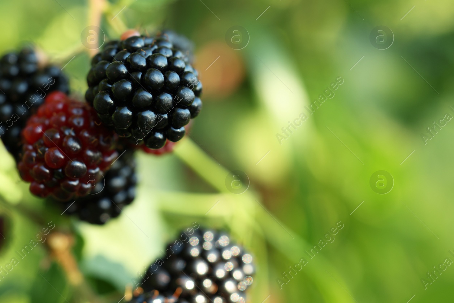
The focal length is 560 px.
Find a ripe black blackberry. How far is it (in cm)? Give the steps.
Location: (144, 89)
Edge pixels: (95, 55), (188, 120)
Apparent size = sqrt((188 - 95)^2 + (120 - 55)^2) = 113 px
Physical size: about 1.9 cm
Distance = focal length * physical size / apparent size = 560 * 1.9 / 113 = 9.4 cm
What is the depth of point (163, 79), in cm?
9.6
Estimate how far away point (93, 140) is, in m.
0.10
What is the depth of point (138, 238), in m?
0.14
